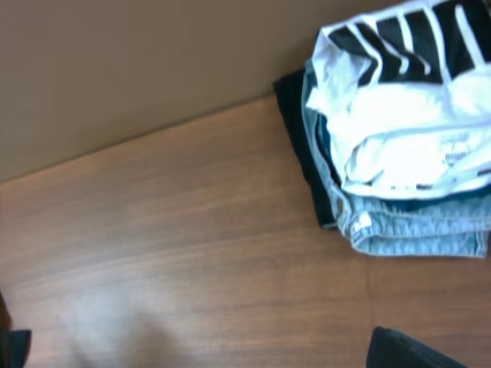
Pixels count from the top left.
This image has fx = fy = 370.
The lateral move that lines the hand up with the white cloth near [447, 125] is 23 centimeters right.
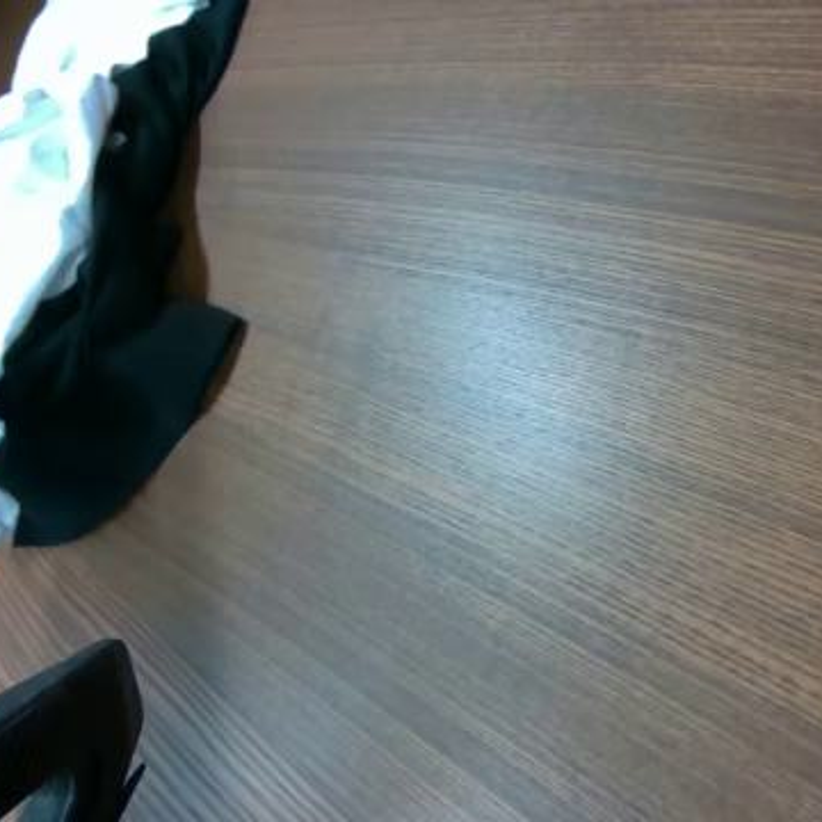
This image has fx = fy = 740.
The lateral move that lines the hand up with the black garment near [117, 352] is 22 centimeters left.
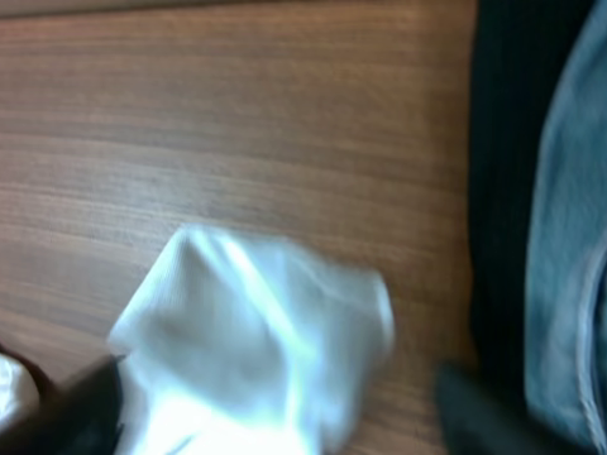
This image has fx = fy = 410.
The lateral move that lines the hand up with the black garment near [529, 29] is 10 centimeters right.
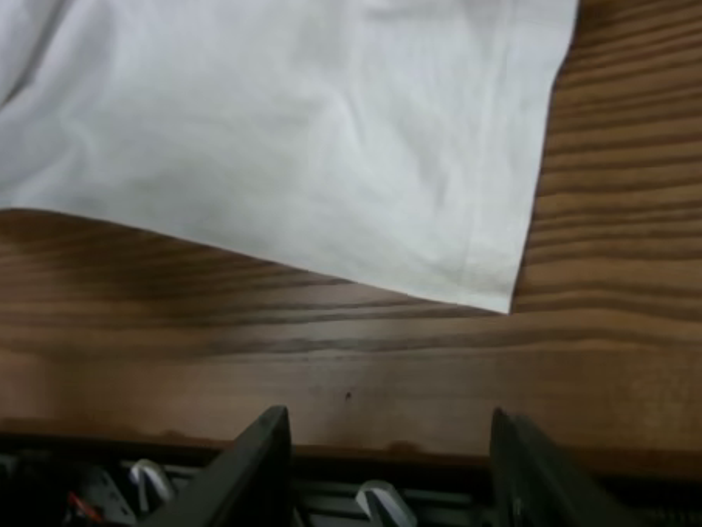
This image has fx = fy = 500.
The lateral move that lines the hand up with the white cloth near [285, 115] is 6 centimeters left.
